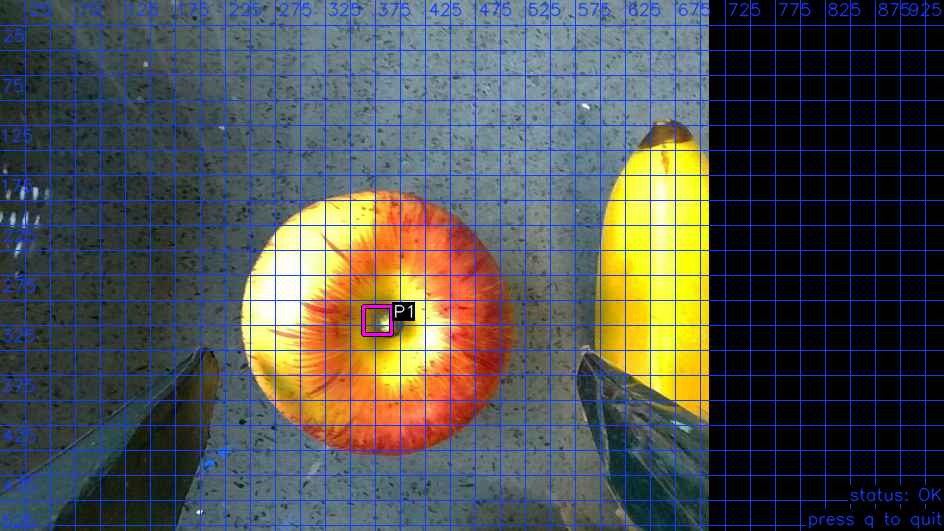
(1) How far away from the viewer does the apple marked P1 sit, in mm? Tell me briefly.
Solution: Close to 106 mm.
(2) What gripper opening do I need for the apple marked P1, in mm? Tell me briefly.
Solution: Looks like 67 mm.
